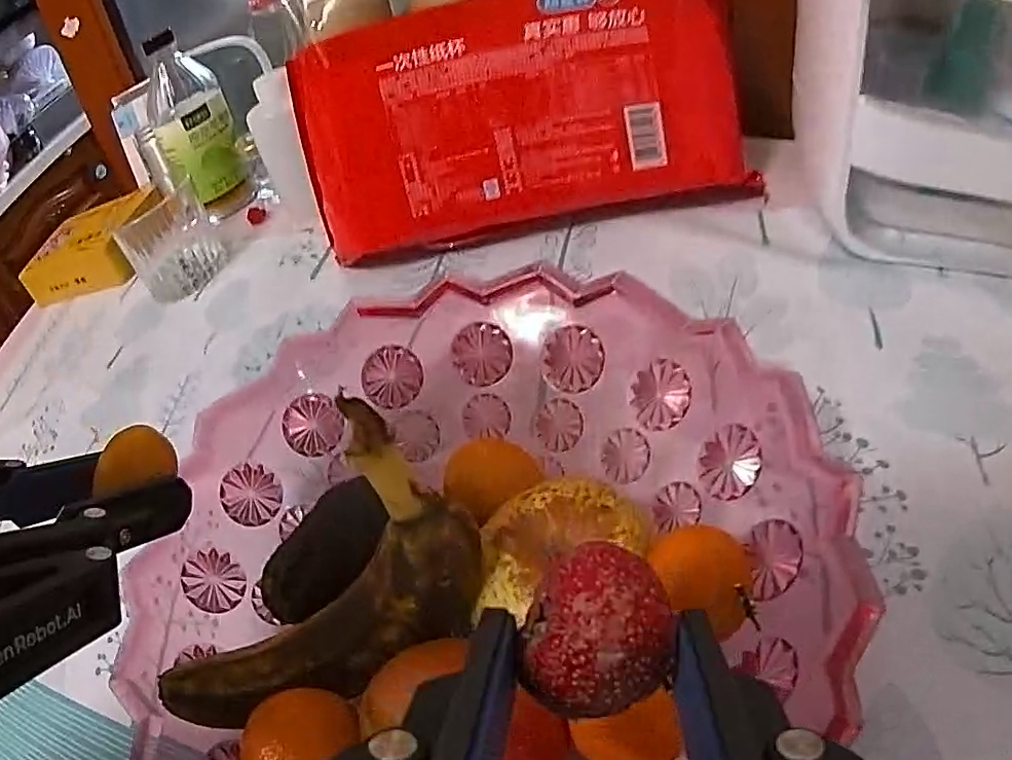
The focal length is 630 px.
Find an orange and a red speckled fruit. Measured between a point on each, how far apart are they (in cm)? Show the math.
Orange: pixel (296, 731), depth ≈ 16.4 cm
Red speckled fruit: pixel (599, 619), depth ≈ 10.6 cm
Difference in the image plane ≈ 10.7 cm
Depth difference = 16.4 - 10.6 = 5.8 cm
Distance = sqrt(difference in the image plane^2 + depth difference^2) = sqrt(10.7^2 + 5.8^2) = 12.2 cm
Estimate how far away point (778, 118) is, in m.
0.447
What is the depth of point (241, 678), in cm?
18.2
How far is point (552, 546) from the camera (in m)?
0.202
